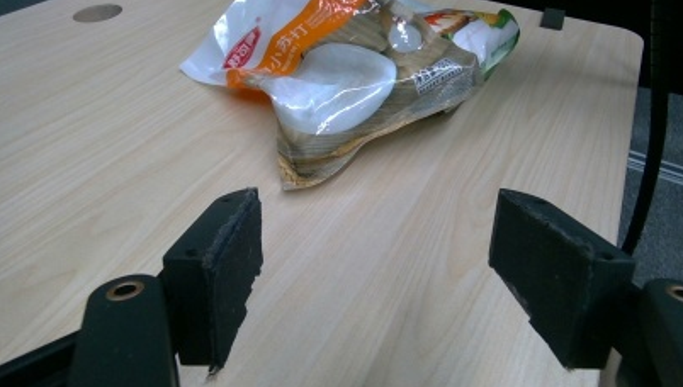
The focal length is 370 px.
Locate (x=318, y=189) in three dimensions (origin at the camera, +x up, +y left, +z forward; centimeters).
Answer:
(0.3, 1.4, 22.5)

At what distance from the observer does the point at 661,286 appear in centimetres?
6.4

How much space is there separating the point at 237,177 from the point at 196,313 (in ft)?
0.56

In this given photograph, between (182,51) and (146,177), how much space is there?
6.40 inches

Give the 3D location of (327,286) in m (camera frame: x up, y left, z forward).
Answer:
(-0.046, 0.007, 0.183)

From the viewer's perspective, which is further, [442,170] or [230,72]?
[230,72]

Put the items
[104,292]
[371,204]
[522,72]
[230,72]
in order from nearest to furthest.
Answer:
[104,292]
[371,204]
[230,72]
[522,72]

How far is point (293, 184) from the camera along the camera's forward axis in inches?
8.81

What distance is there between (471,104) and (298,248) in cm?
17.8

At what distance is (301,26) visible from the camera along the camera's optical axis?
0.921 feet

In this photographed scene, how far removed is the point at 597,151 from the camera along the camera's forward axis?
0.24m

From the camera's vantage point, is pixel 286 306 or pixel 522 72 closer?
pixel 286 306

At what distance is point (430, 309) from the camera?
0.17 meters

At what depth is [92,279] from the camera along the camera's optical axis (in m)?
0.19

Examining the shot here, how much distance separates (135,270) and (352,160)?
0.14 meters

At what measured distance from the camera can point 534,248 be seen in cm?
8.5

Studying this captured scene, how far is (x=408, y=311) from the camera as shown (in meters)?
0.17

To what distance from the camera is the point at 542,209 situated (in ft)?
0.29

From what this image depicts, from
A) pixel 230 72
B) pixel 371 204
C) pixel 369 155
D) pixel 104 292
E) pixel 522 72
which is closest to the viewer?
pixel 104 292

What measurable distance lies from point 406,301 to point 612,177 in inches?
6.34

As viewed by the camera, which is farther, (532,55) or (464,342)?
(532,55)

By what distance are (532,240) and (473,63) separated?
18.4cm

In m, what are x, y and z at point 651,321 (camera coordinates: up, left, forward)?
(-0.021, -0.051, 0.060)
